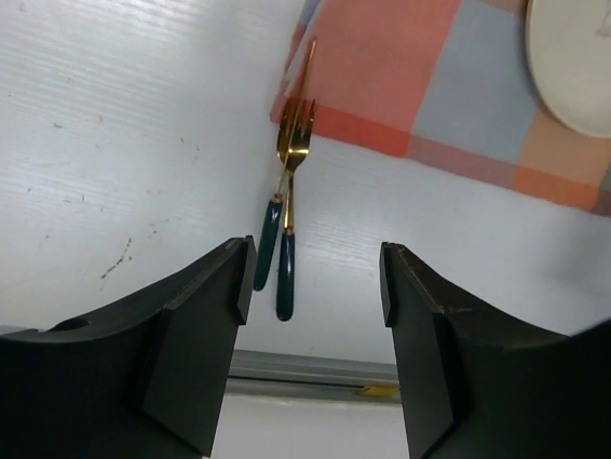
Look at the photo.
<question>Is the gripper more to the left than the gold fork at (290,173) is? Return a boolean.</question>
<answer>false</answer>
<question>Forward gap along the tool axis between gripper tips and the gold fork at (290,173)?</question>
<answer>14 centimetres</answer>
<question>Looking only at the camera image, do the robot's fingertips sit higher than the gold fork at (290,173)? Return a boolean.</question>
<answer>false</answer>
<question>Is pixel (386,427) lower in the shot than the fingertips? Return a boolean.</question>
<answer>true</answer>
